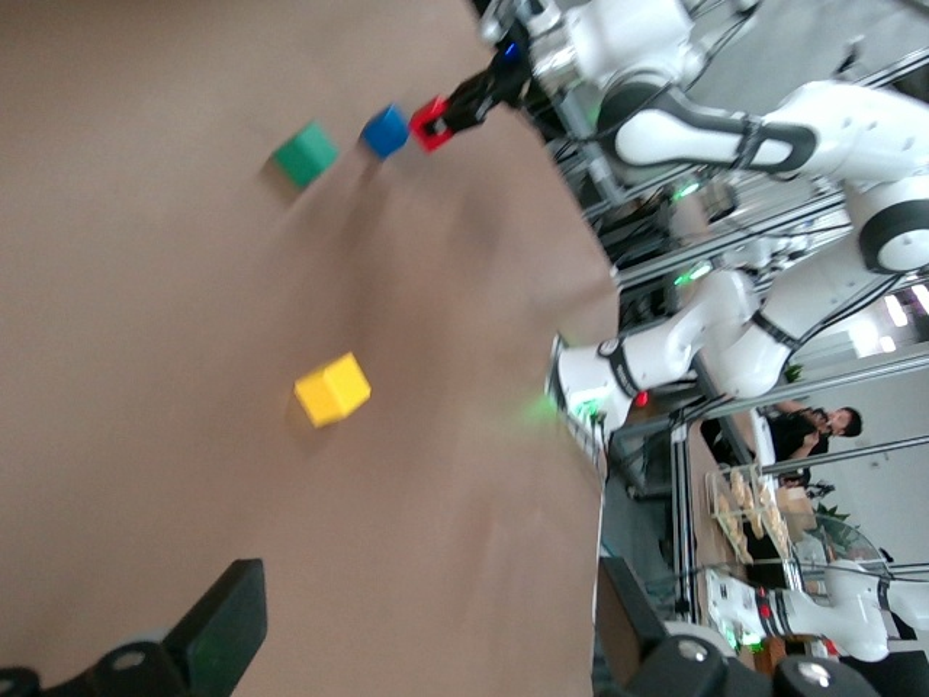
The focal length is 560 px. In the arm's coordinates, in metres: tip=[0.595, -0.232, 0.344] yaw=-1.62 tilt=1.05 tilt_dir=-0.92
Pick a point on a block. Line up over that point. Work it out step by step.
Block: pixel (334, 391)
Going straight down, the gripper lands at: (4, 625)
Offset right in the image ≈ 0.201 m
Offset up in the image ≈ 0.223 m
Image right, in the arm's axes = (cos(yaw), sin(yaw)) = (cos(-1.62), sin(-1.62)) = (-0.049, -0.999)
Image up, in the arm's axes = (-sin(yaw), cos(yaw)) = (0.999, -0.049)
Move = offset right * image right + offset up * image up = 0.201 * (-0.049, -0.999) + 0.223 * (0.999, -0.049) = (0.213, -0.212) m
Target = tip + move = (0.595, -0.232) + (0.213, -0.212) = (0.808, -0.444) m
Length of the move = sqrt(0.213^2 + (-0.212)^2) = 0.301 m
Lined up before moving (within 0.02 m)? 0.301 >= 0.02, so no
